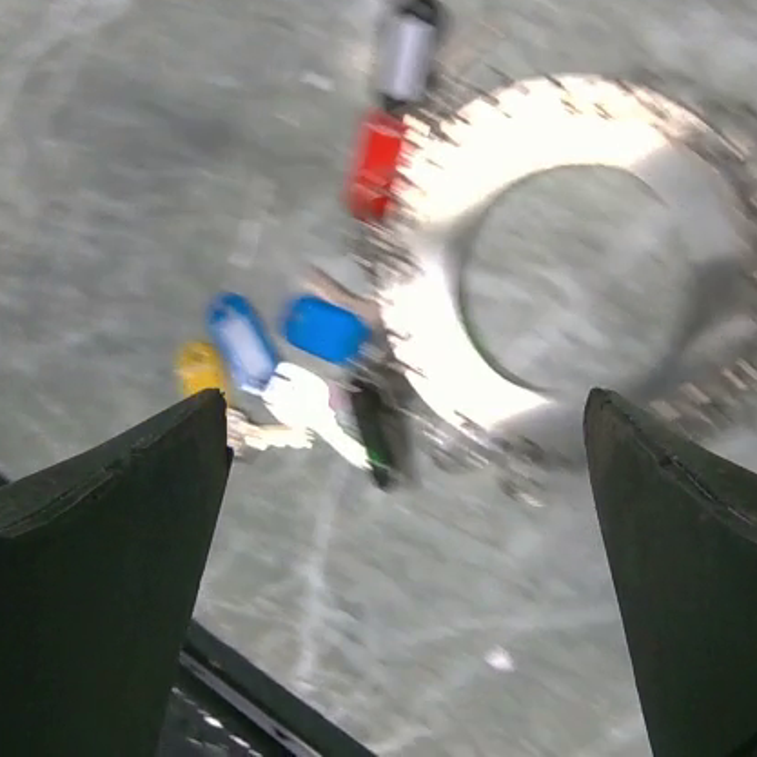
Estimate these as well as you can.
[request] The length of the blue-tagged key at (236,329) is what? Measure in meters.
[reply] 0.045 metres
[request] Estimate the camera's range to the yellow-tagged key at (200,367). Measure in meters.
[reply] 0.325 metres
